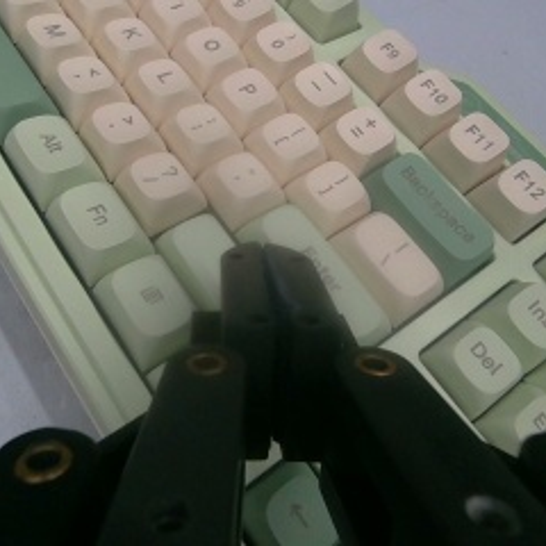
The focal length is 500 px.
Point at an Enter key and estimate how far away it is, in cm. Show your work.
Location: (315, 255)
Edges: (260, 217), (390, 327)
Size in the image = √((390 - 260)² + (327 - 217)²) = 170 px
True size ≈ 4.0 cm
Depth = focal length · true size / size in the image = 500 · 4.0 / 170 = 11.8 cm
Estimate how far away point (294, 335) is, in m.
0.07
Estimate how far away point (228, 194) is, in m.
0.12
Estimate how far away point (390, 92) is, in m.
0.15
